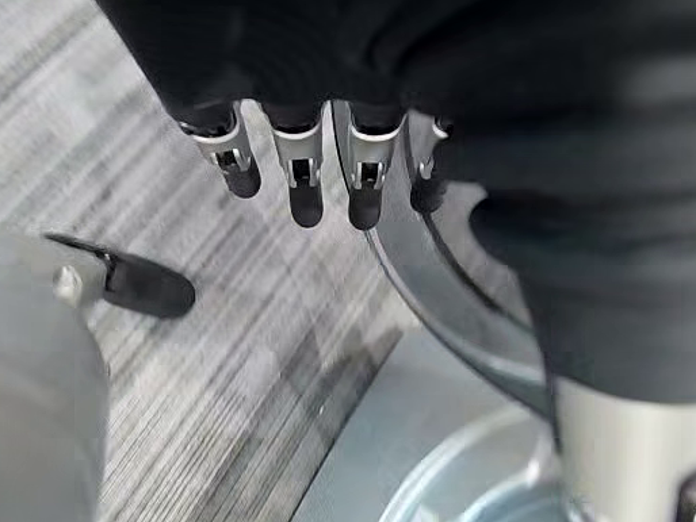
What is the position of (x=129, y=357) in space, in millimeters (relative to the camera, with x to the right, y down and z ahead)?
(-258, 115, 498)

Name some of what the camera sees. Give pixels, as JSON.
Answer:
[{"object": "striped grey floor", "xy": [8, 108]}]

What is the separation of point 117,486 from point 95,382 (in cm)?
40.2

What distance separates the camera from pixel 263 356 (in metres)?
0.570

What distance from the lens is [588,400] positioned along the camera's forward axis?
7.2cm

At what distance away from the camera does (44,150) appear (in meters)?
0.486

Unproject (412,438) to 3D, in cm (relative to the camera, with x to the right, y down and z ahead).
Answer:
(7.5, 20.8, 49.2)

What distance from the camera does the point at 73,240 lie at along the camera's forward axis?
1.602 ft

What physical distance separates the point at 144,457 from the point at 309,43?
0.562m

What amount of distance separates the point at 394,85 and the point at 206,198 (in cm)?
50.6

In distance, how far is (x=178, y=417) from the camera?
1.708 feet

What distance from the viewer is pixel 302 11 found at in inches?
2.62

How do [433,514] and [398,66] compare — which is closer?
[398,66]

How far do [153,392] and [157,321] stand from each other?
86 mm

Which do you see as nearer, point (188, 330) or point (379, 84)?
point (379, 84)

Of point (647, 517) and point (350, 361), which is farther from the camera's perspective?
point (350, 361)

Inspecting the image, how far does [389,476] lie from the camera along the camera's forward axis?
47.8 centimetres

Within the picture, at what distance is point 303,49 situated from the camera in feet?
0.247
